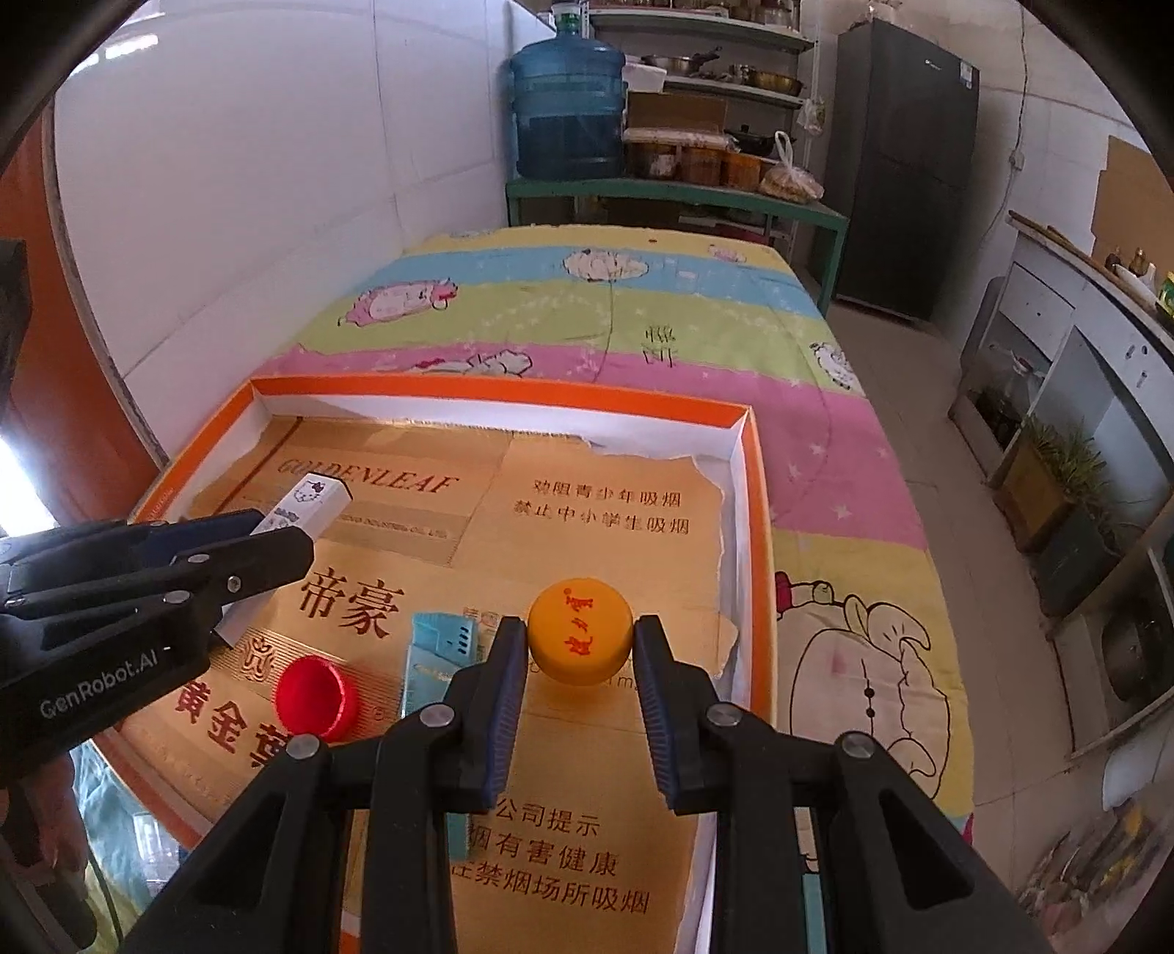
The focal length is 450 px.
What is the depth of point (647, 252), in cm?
43.9
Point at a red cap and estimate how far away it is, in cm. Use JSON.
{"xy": [315, 700], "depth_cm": 12.9}
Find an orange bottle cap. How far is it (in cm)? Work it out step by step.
Pixel: (580, 624)
Edge pixels: (580, 578), (580, 685)
Span in pixels = 685 - 578 = 107 px
Real span ≈ 3.0 cm
Depth = focal length * real span / span in pixels = 450 * 3.0 / 107 = 12.6 cm
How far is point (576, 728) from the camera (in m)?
0.131
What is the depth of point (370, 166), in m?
0.396
